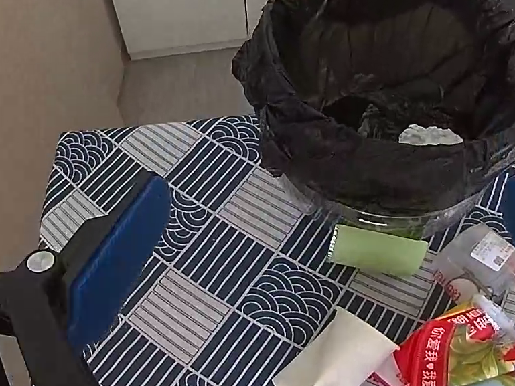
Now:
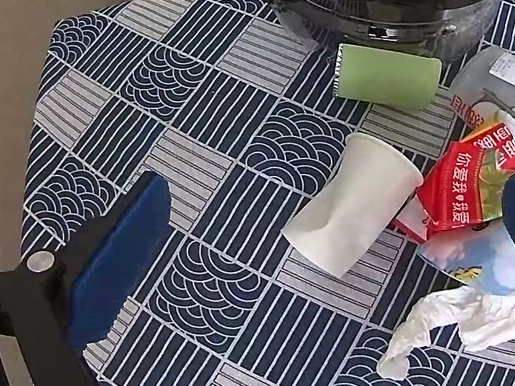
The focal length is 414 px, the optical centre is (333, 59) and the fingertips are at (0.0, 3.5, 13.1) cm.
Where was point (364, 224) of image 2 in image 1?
[346, 382]
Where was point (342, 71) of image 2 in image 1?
[335, 245]
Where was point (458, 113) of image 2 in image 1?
[438, 282]
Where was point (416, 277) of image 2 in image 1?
out of view
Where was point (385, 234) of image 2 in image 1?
[363, 383]
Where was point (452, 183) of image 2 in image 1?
[425, 352]
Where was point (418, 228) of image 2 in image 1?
[391, 380]
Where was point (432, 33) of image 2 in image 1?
[422, 222]
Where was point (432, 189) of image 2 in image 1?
[407, 355]
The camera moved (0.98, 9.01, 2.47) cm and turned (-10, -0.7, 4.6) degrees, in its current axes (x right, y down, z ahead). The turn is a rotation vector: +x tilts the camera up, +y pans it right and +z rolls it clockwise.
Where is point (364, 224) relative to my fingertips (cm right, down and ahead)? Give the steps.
In image 1: (346, 382)
Lens distortion: too large to triangulate
Estimated depth ≈ 24.9 cm
Right of the camera ≈ 2.0 cm
Down from the camera ≈ 10.5 cm
Offset = (right, down, depth) − fingertips = (2.0, 10.5, 24.9) − (0.0, 3.5, 13.1) = (2.0, 7.0, 11.8) cm
If I closed now, would that point be between the fingertips? no
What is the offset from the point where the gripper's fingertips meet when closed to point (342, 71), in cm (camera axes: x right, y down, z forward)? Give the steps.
In image 1: (335, 245)
Lens distortion: too large to triangulate
Estimated depth ≈ 32.2 cm
Right of the camera = (x − centre x) × depth / focal length = (342 − 333) × 32.2 / 414 = 0.7 cm
Down from the camera = (y − centre y) × depth / focal length = (71 − 59) × 32.2 / 414 = 0.9 cm
Offset = (right, down, depth) − fingertips = (0.7, 0.9, 32.2) − (0.0, 3.5, 13.1) = (0.7, -2.6, 19.1) cm
If I closed now, would that point be between the fingertips? no
